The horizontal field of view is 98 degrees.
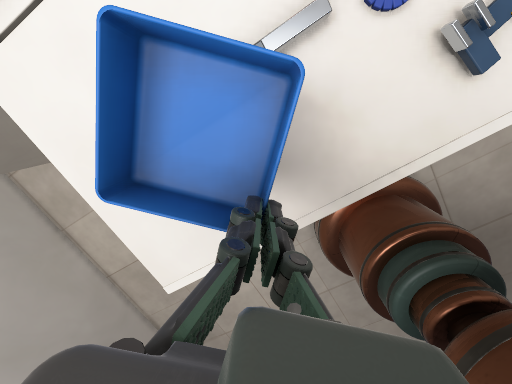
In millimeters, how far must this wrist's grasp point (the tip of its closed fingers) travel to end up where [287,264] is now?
66

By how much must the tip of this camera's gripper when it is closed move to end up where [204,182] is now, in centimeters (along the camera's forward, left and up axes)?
(4.3, 5.3, 3.1)

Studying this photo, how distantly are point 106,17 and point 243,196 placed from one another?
158 mm

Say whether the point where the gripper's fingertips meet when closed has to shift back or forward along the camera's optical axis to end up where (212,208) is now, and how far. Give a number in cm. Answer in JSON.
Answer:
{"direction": "forward", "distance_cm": 3.4}

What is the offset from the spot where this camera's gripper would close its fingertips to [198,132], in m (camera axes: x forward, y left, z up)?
(0.028, 0.055, 0.075)

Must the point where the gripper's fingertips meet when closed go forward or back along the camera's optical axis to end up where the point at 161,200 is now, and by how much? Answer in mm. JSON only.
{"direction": "forward", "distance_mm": 23}

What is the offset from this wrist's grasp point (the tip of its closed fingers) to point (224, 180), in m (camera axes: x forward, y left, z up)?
(0.042, 0.034, 0.033)

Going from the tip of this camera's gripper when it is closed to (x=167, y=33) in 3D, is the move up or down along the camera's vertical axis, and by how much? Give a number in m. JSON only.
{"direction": "up", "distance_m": 0.129}

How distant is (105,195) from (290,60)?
167 mm

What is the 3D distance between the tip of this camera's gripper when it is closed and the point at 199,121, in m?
0.102

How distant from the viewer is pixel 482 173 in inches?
40.84

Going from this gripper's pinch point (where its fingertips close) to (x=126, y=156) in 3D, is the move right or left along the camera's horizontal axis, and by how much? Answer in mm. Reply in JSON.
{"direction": "left", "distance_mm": 117}

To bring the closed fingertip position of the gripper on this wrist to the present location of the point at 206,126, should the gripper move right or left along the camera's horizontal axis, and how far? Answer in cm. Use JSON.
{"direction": "left", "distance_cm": 4.7}

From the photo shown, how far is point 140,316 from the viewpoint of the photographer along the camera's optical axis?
55.32 inches

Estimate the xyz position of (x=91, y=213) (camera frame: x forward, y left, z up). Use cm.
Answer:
(119.7, 88.0, -11.5)

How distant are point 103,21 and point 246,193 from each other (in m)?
0.156

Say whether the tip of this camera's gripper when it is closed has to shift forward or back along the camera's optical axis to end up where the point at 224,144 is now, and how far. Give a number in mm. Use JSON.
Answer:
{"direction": "forward", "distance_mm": 30}

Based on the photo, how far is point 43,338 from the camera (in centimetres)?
96.5

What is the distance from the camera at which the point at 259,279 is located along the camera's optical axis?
4.247 ft

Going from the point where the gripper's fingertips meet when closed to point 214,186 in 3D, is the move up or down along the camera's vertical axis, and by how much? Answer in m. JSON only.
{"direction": "up", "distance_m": 0.028}
